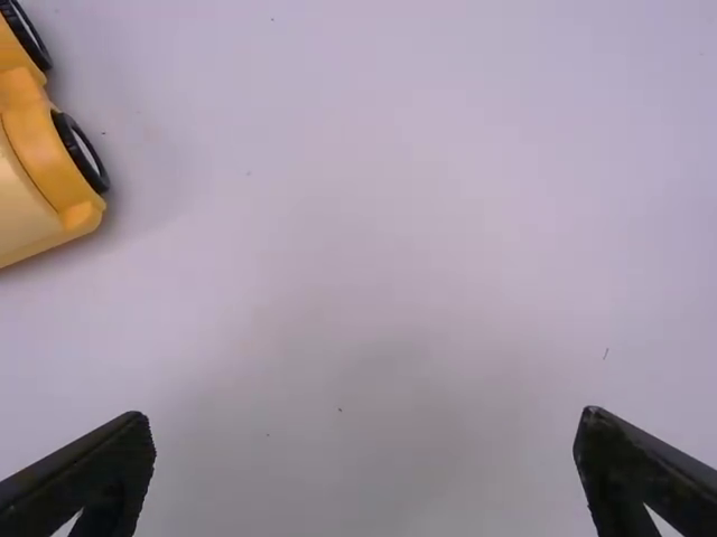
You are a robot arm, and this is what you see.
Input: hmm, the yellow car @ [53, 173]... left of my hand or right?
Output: Left.
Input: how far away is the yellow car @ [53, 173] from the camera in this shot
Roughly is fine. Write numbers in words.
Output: Five inches.
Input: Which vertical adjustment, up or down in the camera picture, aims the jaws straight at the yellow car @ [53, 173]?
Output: Up.
